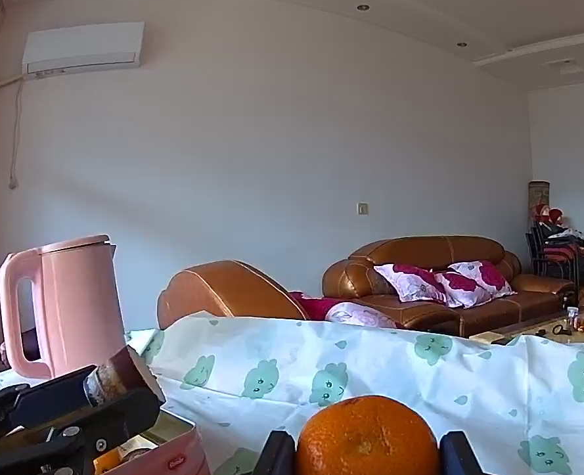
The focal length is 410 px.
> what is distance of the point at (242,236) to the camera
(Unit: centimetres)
about 273.1 cm
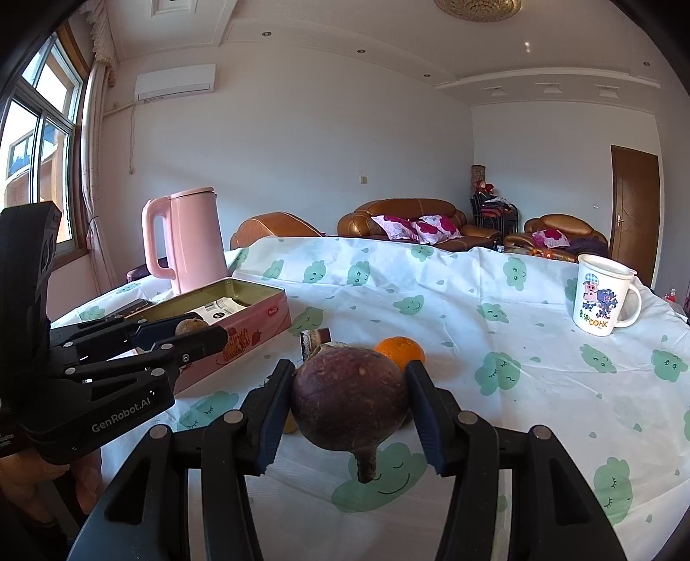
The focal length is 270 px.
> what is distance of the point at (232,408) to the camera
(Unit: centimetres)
about 19.7 cm
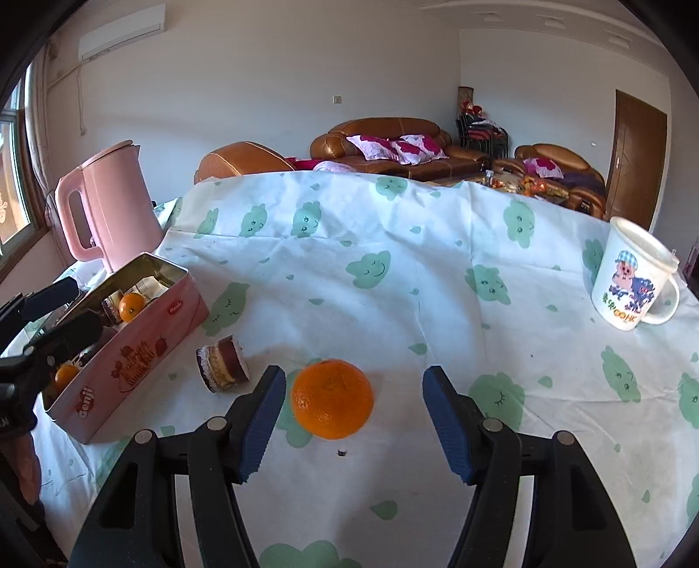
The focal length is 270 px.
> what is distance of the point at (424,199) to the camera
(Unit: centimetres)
about 31.2 cm
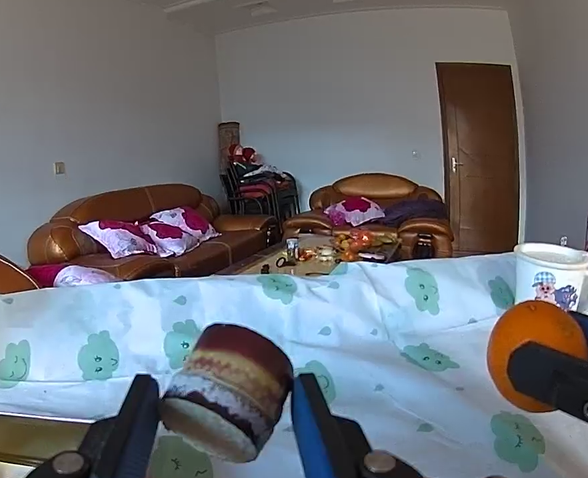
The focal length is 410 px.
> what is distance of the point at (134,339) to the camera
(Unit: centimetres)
about 39.2 cm
